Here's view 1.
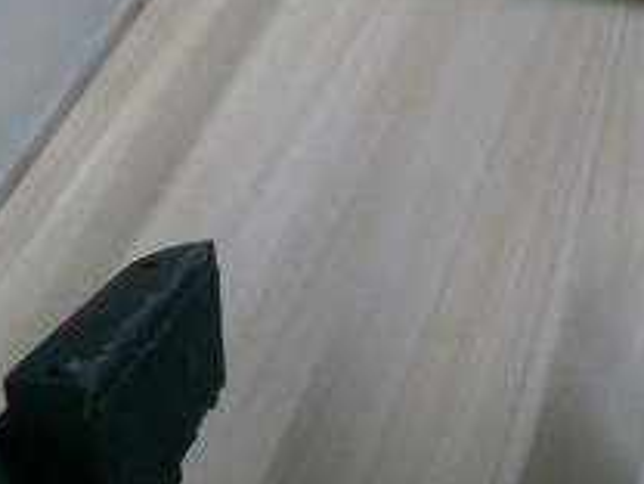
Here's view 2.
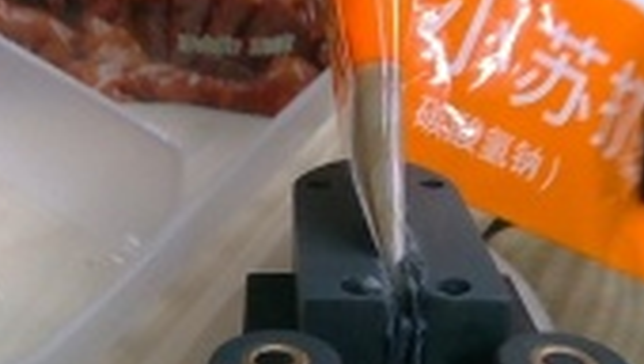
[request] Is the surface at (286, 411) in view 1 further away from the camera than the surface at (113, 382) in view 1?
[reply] Yes.
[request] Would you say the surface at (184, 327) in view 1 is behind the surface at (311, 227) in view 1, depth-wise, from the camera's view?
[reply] No.
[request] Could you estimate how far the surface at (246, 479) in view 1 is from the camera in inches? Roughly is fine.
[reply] The surface at (246, 479) in view 1 sits 5 inches from the camera.
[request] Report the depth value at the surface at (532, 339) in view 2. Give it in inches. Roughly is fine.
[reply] The surface at (532, 339) in view 2 has a depth from the camera of 3 inches.
